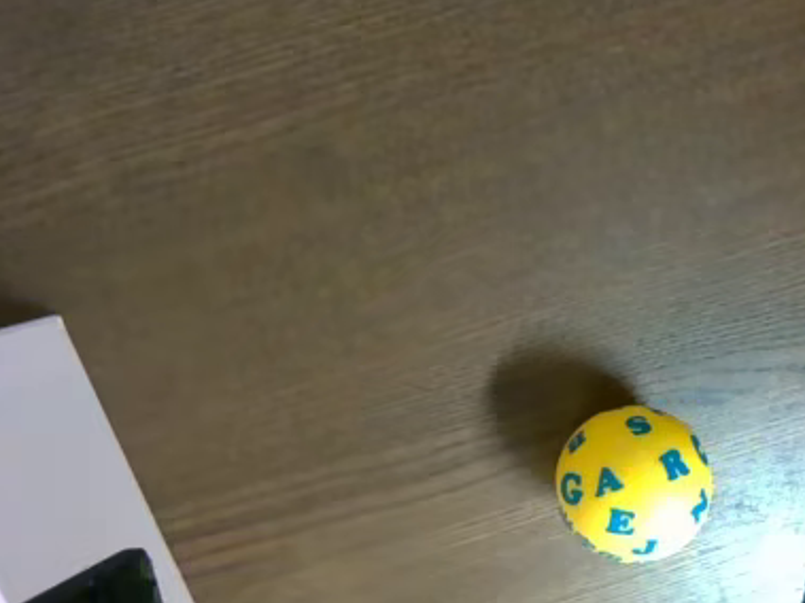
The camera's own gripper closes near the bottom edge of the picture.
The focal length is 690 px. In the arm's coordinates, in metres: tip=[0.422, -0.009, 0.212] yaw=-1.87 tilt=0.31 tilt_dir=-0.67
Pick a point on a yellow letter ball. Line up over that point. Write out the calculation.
Yellow letter ball: at (636, 485)
Spot straight below the gripper: (436, 347)
Error right in the picture: about 0.075 m
Error up in the picture: about -0.045 m
Picture right, in the arm's axes = (cos(yaw), sin(yaw)) = (cos(-1.87), sin(-1.87)) = (-0.295, -0.956)
Picture up, in the arm's axes = (-sin(yaw), cos(yaw)) = (0.956, -0.295)
Move = error right * picture right + error up * picture up = 0.075 * (-0.295, -0.956) + (-0.045) * (0.956, -0.295) = (-0.065, -0.058) m
Goal = tip + move = (0.422, -0.009) + (-0.065, -0.058) = (0.357, -0.067) m
Length of the move = sqrt((-0.065)^2 + (-0.058)^2) = 0.087 m
Lined up before the move (within 0.02 m)? 0.087 >= 0.02, so no
